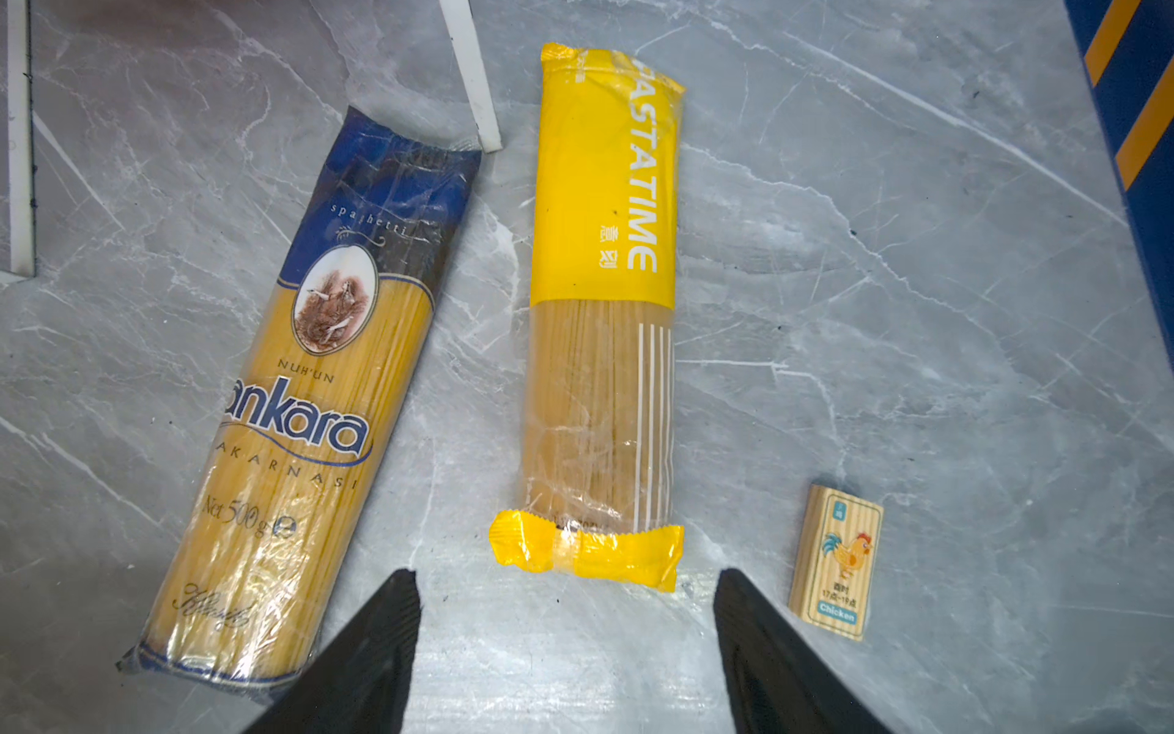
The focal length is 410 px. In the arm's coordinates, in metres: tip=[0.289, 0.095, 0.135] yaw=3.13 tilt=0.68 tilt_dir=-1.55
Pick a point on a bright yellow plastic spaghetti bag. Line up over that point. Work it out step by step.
Bright yellow plastic spaghetti bag: at (593, 528)
Where the gripper would land: (574, 523)
Offset right in the image ≈ 0.009 m
Offset up in the image ≈ -0.002 m
Image right, in the arm's axes = (cos(yaw), sin(yaw)) = (cos(3.13), sin(3.13)) = (-1.000, 0.012)
Image up, in the arm's axes = (-sin(yaw), cos(yaw)) = (-0.012, -1.000)
Move = offset right * image right + offset up * image up = 0.009 * (-1.000, 0.012) + (-0.002) * (-0.012, -1.000) = (-0.009, 0.002) m
Goal = tip + move = (0.289, 0.095) + (-0.009, 0.002) = (0.280, 0.097) m
Length of the move = sqrt((-0.009)^2 + 0.002^2) = 0.009 m
Already lined up (within 0.02 m)? 0.009 < 0.02, so yes
